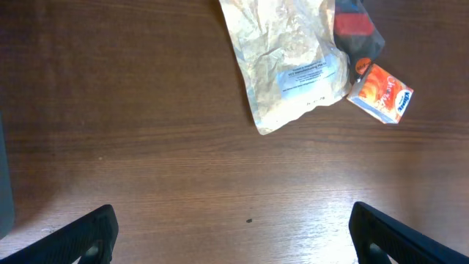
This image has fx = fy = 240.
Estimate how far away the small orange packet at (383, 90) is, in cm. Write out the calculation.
Actual span ≈ 5.5 cm
Edge pixels: (369, 113), (393, 77)
Apparent span = sqrt((393 - 369)^2 + (113 - 77)^2) = 43 px
Depth = focal length * actual span / apparent span = 240 * 5.5 / 43 = 30.7 cm
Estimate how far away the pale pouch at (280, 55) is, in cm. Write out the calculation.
Actual span ≈ 12.3 cm
Edge pixels: (240, 67), (332, 41)
Apparent span = sqrt((332 - 240)^2 + (67 - 41)^2) = 96 px
Depth = focal length * actual span / apparent span = 240 * 12.3 / 96 = 30.8 cm
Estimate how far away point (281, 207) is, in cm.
33.0
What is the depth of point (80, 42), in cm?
27.4
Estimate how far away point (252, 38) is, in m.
0.289
